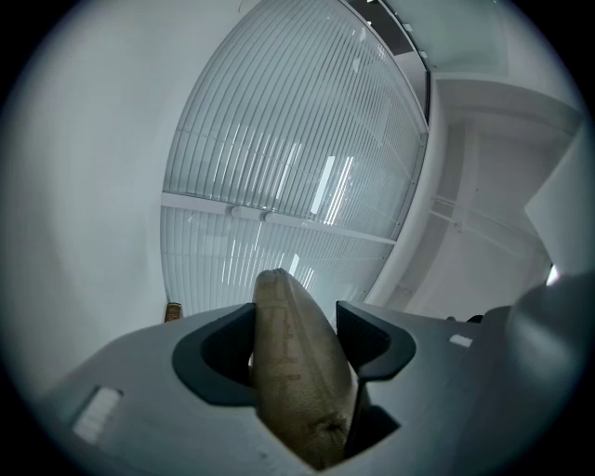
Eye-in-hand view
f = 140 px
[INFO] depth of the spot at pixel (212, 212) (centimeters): 34.2
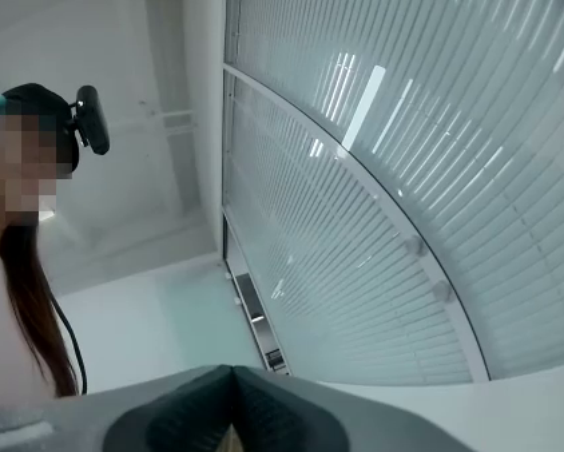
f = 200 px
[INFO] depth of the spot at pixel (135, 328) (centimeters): 175.1
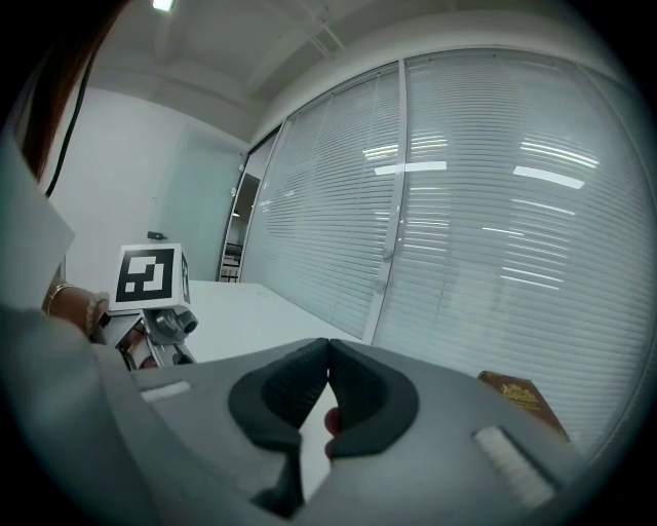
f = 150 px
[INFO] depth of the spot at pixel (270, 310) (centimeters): 58.4
